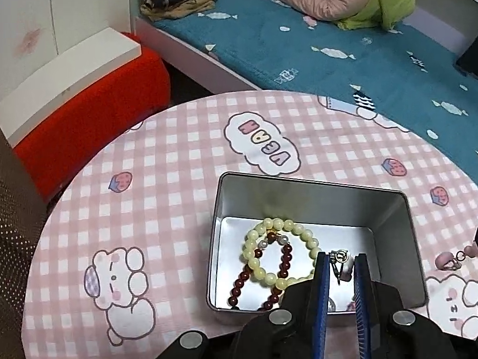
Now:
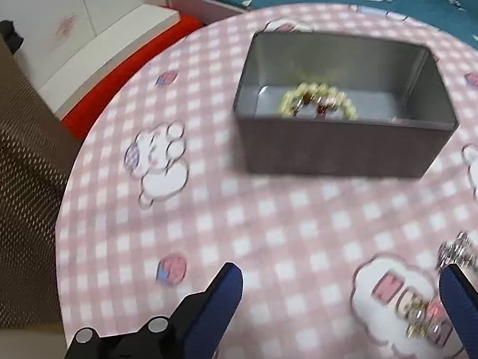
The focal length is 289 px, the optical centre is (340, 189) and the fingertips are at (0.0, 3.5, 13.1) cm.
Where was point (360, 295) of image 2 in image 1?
out of view
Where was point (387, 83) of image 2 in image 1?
[355, 218]
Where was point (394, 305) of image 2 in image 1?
out of view
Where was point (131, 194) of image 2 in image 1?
[98, 325]
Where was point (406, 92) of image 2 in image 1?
[373, 226]
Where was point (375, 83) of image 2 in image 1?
[343, 218]
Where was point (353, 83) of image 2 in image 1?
[320, 217]
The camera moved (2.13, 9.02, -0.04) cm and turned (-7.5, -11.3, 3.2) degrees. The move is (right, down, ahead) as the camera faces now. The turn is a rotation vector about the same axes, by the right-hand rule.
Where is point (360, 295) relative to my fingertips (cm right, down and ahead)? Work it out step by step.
In image 1: out of view, so can't triangulate
Depth ≈ 18.3 cm
Right of the camera ≈ 1.3 cm
Down from the camera ≈ 7.1 cm
From the fingertips = (right, down, depth) - fingertips = (1.3, 7.1, 18.3) - (0.0, 3.5, 13.1) = (1.3, 3.6, 5.2) cm
Would the fingertips close on that exact spot? no
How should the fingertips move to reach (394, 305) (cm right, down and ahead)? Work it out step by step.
In image 1: out of view, so can't triangulate
Depth ≈ 18.3 cm
Right of the camera ≈ 3.7 cm
Down from the camera ≈ 7.9 cm
From the fingertips = (right, down, depth) - fingertips = (3.7, 7.9, 18.3) - (0.0, 3.5, 13.1) = (3.7, 4.4, 5.2) cm
Would the fingertips close on that exact spot? no
